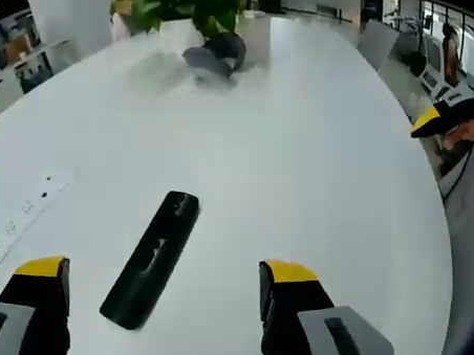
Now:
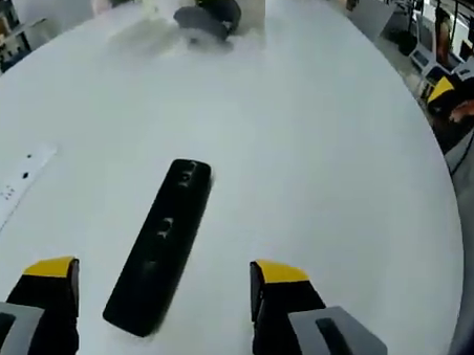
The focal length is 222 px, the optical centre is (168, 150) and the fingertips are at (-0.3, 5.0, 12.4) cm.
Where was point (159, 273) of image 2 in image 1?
[148, 280]
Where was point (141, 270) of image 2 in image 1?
[134, 277]
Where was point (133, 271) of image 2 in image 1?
[128, 277]
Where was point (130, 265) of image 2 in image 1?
[126, 272]
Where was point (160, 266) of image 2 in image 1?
[150, 275]
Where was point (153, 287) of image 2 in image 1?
[143, 291]
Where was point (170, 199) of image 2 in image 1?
[162, 223]
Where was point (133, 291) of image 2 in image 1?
[127, 293]
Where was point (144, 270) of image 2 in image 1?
[137, 277]
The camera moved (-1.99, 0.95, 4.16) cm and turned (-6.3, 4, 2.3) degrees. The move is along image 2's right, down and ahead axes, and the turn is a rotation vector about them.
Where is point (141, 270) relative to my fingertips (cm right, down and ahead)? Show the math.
In image 1: (134, 277)
Lens distortion: too large to triangulate
Depth by eye ≈ 14.4 cm
Right of the camera ≈ -2.0 cm
Down from the camera ≈ 8.8 cm
Offset = (right, down, depth) - fingertips = (-2.0, 8.8, 14.4) - (-0.3, 5.0, 12.4) = (-1.7, 3.8, 2.0) cm
Is that point where the fingertips would close? no
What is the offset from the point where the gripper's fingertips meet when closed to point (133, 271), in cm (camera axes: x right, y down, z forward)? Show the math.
In image 1: (128, 277)
Lens distortion: too large to triangulate
Depth by eye ≈ 14.4 cm
Right of the camera ≈ -2.5 cm
Down from the camera ≈ 8.9 cm
Offset = (right, down, depth) - fingertips = (-2.5, 8.9, 14.4) - (-0.3, 5.0, 12.4) = (-2.2, 3.9, 2.0) cm
Is that point where the fingertips would close? no
